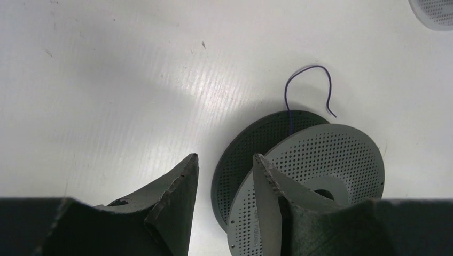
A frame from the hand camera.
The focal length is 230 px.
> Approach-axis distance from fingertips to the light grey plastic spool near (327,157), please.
2.1 in.
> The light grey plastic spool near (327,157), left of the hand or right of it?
Right.
